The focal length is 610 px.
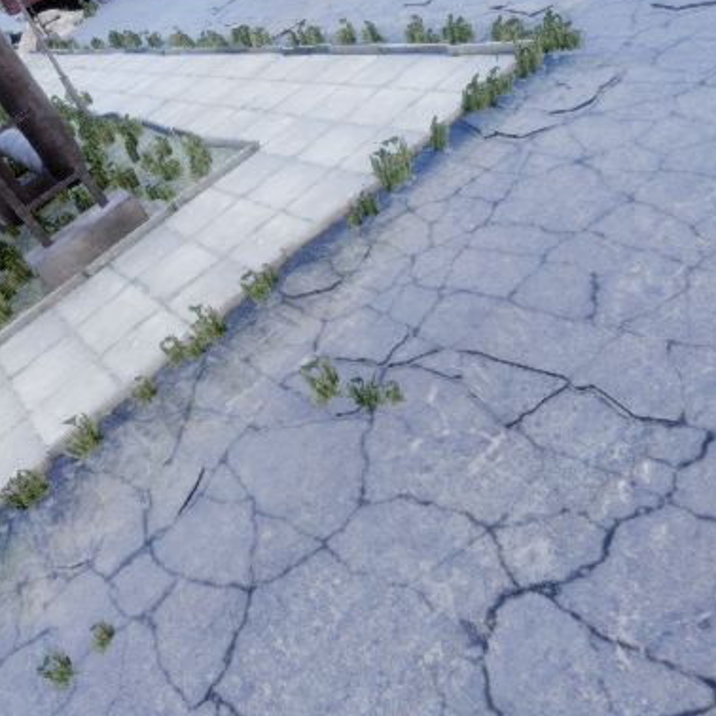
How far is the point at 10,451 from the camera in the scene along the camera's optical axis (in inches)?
248

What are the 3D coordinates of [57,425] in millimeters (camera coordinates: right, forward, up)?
(-3234, 6225, -714)

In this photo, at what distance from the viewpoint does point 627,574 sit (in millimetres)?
3638

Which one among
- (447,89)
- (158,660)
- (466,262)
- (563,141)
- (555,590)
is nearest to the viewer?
(555,590)

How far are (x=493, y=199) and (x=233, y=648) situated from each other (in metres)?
4.90

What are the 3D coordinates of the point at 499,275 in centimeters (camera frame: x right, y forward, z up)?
(125, 567, 76)

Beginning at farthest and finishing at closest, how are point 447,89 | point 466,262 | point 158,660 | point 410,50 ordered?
point 410,50, point 447,89, point 466,262, point 158,660

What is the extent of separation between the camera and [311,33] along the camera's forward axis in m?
12.0

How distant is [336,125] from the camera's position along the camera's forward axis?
9.14 meters

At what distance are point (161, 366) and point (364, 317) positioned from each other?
228 centimetres

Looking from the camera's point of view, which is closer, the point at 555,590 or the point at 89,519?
the point at 555,590

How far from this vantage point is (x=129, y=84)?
612 inches

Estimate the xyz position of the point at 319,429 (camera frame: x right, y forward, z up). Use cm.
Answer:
(-35, 511, -59)

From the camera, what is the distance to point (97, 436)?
5.86 m

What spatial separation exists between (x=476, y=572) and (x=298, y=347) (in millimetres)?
2802

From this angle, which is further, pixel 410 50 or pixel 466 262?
pixel 410 50

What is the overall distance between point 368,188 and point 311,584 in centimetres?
478

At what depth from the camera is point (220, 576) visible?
14.6 feet

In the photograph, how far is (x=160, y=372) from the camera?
20.9 ft

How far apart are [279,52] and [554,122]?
25.5 feet

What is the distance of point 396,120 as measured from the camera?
855cm

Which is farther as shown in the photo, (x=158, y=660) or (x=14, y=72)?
(x=14, y=72)

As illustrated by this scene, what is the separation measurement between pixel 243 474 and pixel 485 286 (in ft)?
8.95
